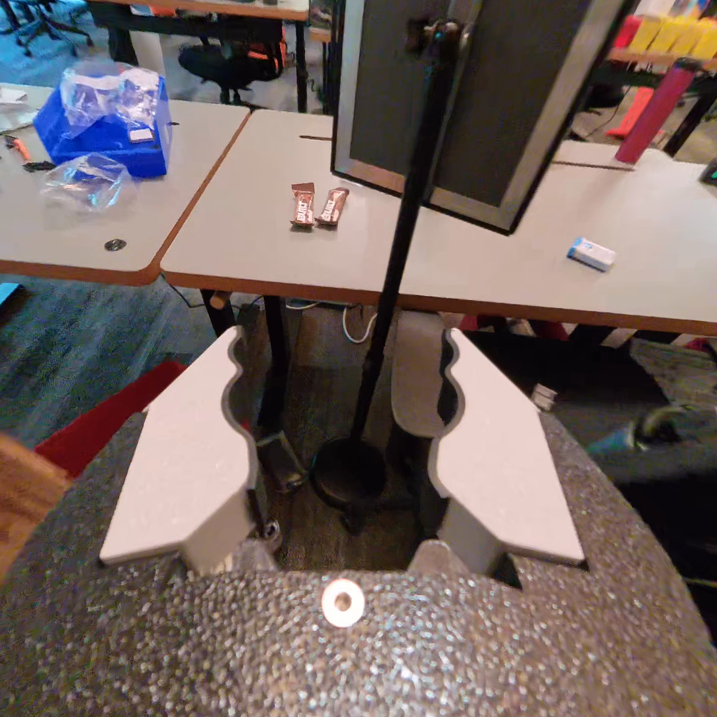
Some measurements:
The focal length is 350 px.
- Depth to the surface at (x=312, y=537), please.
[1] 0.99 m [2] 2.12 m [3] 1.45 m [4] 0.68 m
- 1
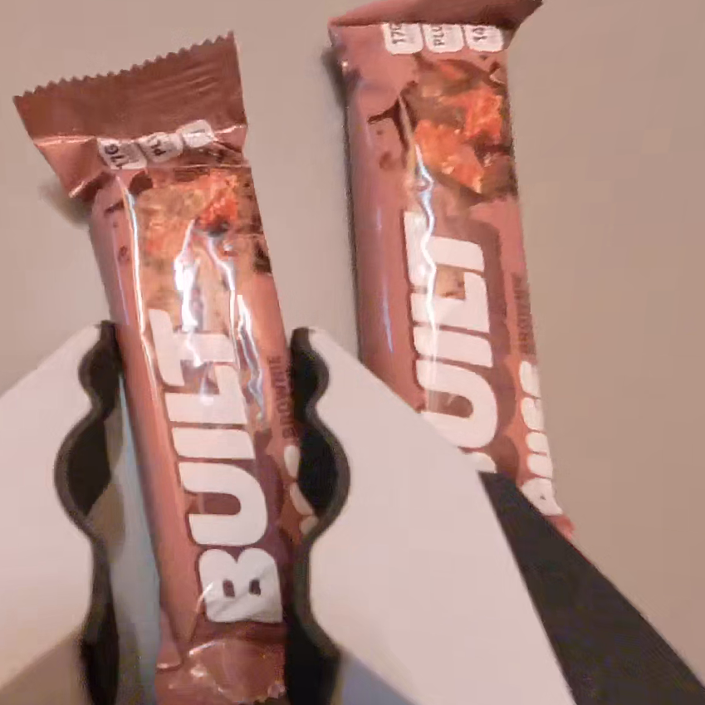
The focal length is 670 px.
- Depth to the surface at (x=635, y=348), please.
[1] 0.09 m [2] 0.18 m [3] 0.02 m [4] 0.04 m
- 2
